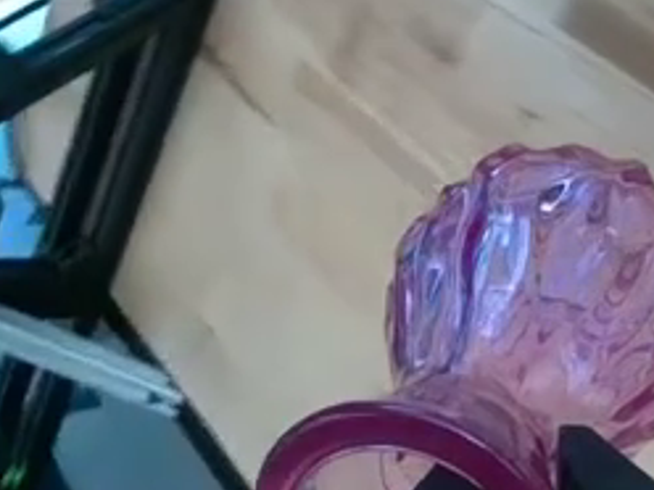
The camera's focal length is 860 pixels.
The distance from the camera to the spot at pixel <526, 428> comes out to 10.1 cm.
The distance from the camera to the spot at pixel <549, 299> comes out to 12.2 cm.
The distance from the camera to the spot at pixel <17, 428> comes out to 70.7 cm.
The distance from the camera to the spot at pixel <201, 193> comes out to 55.5 cm.
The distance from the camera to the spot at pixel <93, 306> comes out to 63.1 cm.
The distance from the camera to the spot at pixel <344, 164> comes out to 46.2 cm.
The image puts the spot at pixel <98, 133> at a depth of 60.8 cm.
